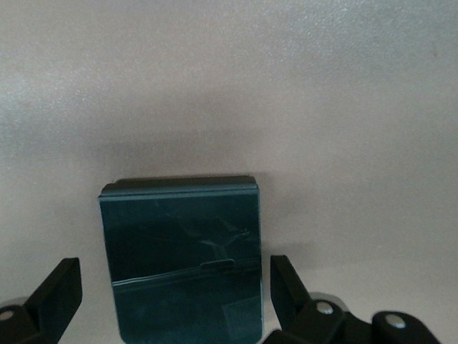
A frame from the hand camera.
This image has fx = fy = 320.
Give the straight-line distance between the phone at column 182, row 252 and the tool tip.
2.1 cm
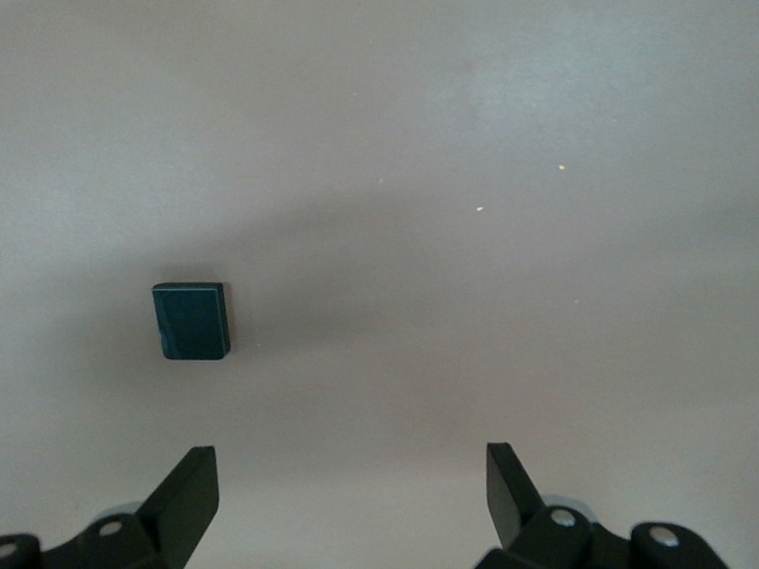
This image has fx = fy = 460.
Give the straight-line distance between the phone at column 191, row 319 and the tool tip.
37.3 cm
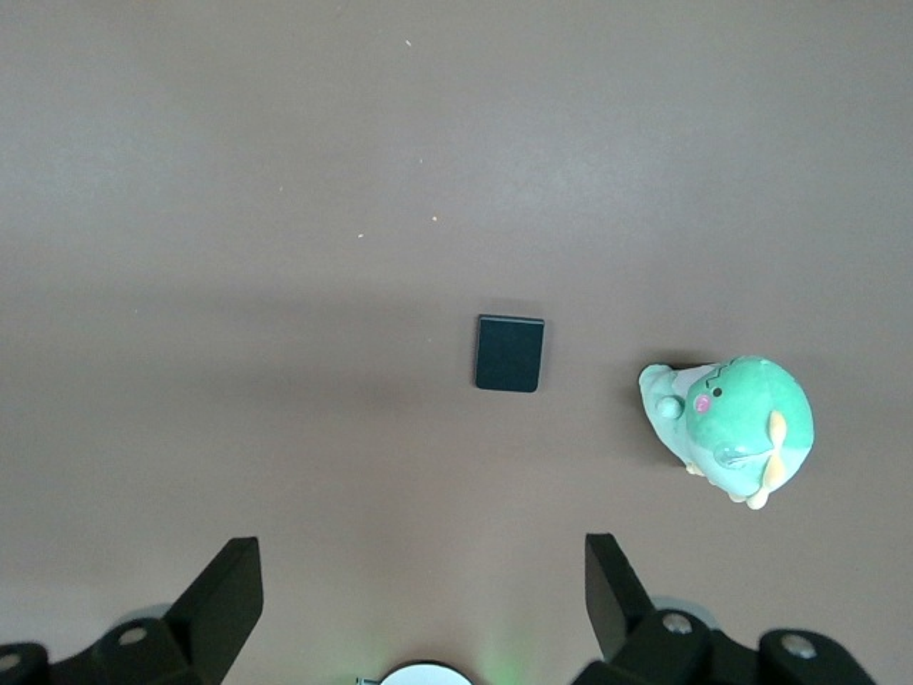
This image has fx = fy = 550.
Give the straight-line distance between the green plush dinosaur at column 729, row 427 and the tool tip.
38.5 cm
